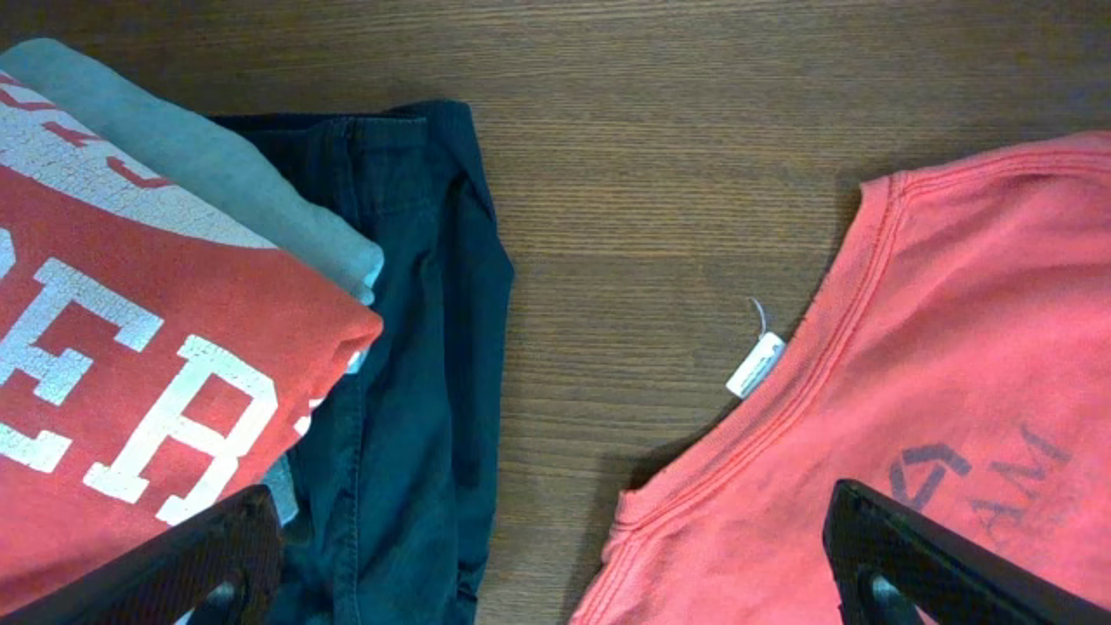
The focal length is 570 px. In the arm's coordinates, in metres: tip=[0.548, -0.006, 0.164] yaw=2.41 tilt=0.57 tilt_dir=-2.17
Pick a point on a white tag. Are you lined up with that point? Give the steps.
White tag: pixel (754, 370)
Spot straight below the gripper: (584, 427)
Error right in the picture ≈ 0.079 m
Error up in the picture ≈ 0.028 m
Picture right, in the arm's axes = (cos(yaw), sin(yaw)) = (cos(2.41), sin(2.41)) = (-0.744, 0.668)
Picture up, in the arm's axes = (-sin(yaw), cos(yaw)) = (-0.668, -0.744)
Move = error right · picture right + error up · picture up = 0.079 · (-0.744, 0.668) + 0.028 · (-0.668, -0.744) = (-0.077, 0.032) m
Goal = tip + move = (0.548, -0.006) + (-0.077, 0.032) = (0.471, 0.026) m
Distance to move = √((-0.077)² + 0.032²) = 0.083 m
Lined up (within 0.02 m)? 0.083 ≥ 0.02, so no
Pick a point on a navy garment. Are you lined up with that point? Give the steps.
Navy garment: pixel (394, 453)
Spot straight below the gripper: (584, 427)
Error right in the picture ≈ -0.077 m
Error up in the picture ≈ -0.009 m
Picture right, in the arm's axes = (cos(yaw), sin(yaw)) = (cos(2.41), sin(2.41)) = (-0.744, 0.668)
Picture up, in the arm's axes = (-sin(yaw), cos(yaw)) = (-0.668, -0.744)
Move = error right · picture right + error up · picture up = -0.077 · (-0.744, 0.668) + (-0.009) · (-0.668, -0.744) = (0.063, -0.045) m
Goal = tip + move = (0.548, -0.006) + (0.063, -0.045) = (0.611, -0.051) m
Distance to move = √(0.063² + (-0.045)²) = 0.077 m
Lined up (within 0.02 m)? 0.077 ≥ 0.02, so no
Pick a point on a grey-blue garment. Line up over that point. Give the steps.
Grey-blue garment: pixel (170, 139)
Spot straight below the gripper: (584, 427)
Error right in the picture ≈ -0.152 m
Error up in the picture ≈ 0.109 m
Picture right, in the arm's axes = (cos(yaw), sin(yaw)) = (cos(2.41), sin(2.41)) = (-0.744, 0.668)
Picture up, in the arm's axes = (-sin(yaw), cos(yaw)) = (-0.668, -0.744)
Move = error right · picture right + error up · picture up = -0.152 · (-0.744, 0.668) + 0.109 · (-0.668, -0.744) = (0.040, -0.183) m
Goal = tip + move = (0.548, -0.006) + (0.040, -0.183) = (0.588, -0.189) m
Distance to move = √(0.040² + (-0.183)²) = 0.187 m
Lined up before moving (within 0.02 m)? 0.187 ≥ 0.02, so no
